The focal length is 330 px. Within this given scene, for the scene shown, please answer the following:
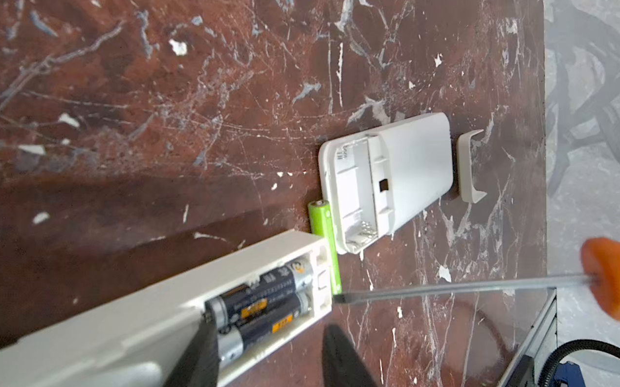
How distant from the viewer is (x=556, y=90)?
591 mm

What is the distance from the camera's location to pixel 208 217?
119mm

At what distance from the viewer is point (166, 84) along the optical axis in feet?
0.337

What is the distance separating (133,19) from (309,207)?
0.102 metres

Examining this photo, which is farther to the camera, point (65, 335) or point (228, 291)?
point (228, 291)

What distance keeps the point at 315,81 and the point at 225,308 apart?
10.5 cm

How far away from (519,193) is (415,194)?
0.324 meters

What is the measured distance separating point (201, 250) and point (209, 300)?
0.96 inches

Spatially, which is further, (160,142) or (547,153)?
(547,153)

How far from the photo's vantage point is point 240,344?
103 mm

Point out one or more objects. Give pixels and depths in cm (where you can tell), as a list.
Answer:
- lime-green battery [324,240]
- small cover [466,169]: 29.3 cm
- small white remote [389,179]: 18.2 cm
- orange-and-black screwdriver [460,289]
- long white remote [104,336]

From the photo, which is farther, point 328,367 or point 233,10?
point 233,10

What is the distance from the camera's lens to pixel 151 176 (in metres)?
0.102

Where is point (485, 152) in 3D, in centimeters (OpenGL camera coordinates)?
(17.3, 4.1, -35.5)

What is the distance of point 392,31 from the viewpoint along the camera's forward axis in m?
0.209

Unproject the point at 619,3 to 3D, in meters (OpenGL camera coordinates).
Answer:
(0.458, 0.269, -0.531)

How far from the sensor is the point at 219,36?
11.6 centimetres

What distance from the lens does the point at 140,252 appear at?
0.102 m
